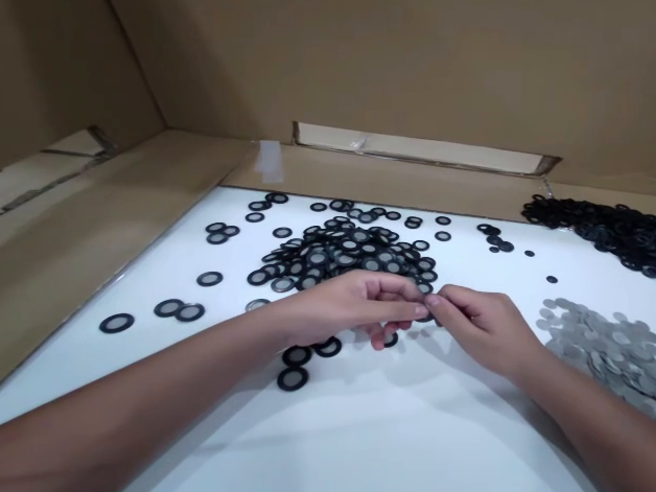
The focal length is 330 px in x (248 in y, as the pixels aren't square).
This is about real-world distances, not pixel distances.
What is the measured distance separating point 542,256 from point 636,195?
34.8 cm

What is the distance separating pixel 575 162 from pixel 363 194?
1.327 feet

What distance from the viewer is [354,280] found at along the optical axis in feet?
0.955

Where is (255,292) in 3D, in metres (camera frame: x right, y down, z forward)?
(-0.071, 0.065, 0.396)

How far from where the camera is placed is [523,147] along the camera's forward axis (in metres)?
0.506

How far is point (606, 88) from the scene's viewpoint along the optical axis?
1.325 ft

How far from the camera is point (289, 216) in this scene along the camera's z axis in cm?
49.5

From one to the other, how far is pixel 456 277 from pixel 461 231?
0.109 metres

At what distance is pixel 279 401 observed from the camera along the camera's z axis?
301 mm

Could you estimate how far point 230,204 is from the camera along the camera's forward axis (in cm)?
52.1

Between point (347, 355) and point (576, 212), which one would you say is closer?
point (347, 355)

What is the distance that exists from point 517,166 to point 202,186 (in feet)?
1.846

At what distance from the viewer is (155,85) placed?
24.53 inches

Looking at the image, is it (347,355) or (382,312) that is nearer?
(382,312)

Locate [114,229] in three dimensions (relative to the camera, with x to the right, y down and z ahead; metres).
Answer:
(-0.241, -0.030, 0.480)

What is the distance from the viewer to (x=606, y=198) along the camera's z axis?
19.60 inches

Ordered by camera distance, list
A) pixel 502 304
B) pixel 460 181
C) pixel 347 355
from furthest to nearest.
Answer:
pixel 460 181 > pixel 347 355 > pixel 502 304

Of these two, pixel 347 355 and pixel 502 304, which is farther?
pixel 347 355

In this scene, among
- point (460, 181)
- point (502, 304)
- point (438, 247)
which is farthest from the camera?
point (460, 181)

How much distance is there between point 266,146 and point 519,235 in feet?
1.575

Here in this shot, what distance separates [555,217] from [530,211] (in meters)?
0.042

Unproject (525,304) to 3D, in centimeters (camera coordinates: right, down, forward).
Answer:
(22.8, 9.5, 34.6)

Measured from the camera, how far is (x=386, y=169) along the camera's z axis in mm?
579
